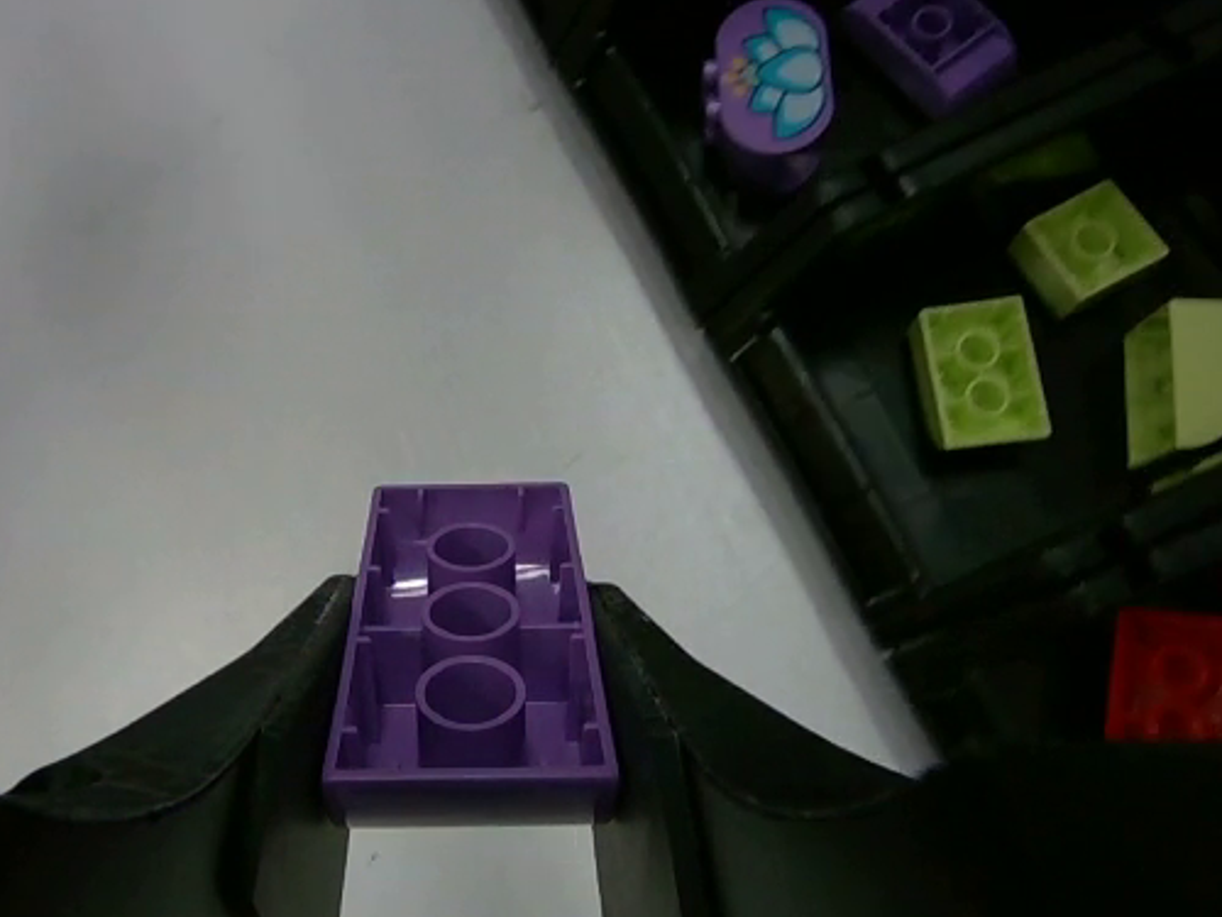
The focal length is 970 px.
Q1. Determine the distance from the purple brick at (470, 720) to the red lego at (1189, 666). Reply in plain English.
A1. The distance of the purple brick at (470, 720) from the red lego at (1189, 666) is about 265 millimetres.

